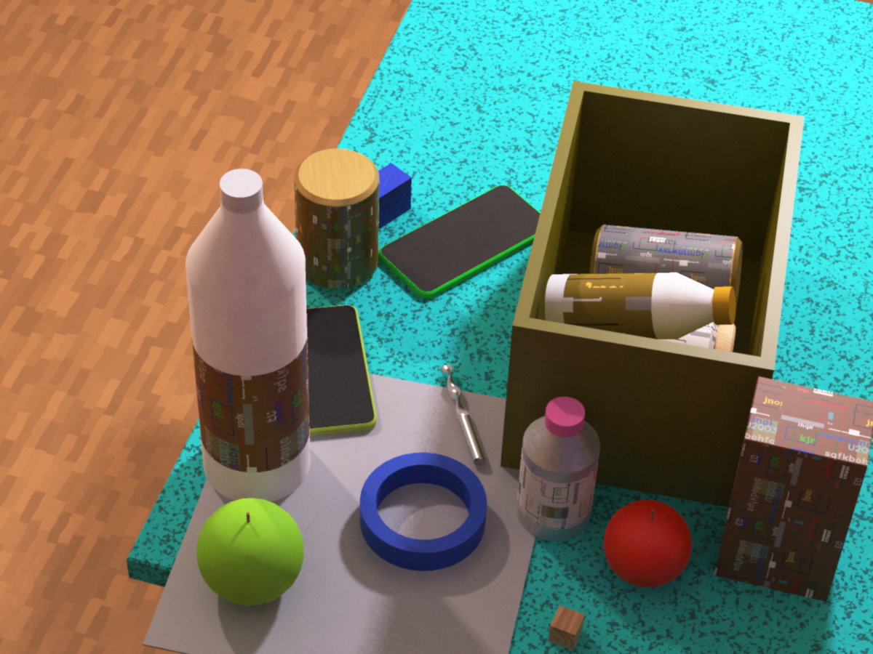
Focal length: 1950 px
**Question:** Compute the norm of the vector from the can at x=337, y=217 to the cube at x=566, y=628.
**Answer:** Roughly 0.42 meters

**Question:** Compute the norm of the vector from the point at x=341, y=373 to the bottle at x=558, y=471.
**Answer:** Roughly 0.25 meters

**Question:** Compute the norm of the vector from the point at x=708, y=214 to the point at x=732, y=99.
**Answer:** Roughly 0.24 meters

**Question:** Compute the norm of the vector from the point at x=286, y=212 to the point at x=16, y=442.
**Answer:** Roughly 0.58 meters

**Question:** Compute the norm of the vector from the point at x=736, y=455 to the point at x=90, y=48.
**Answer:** Roughly 1.97 meters

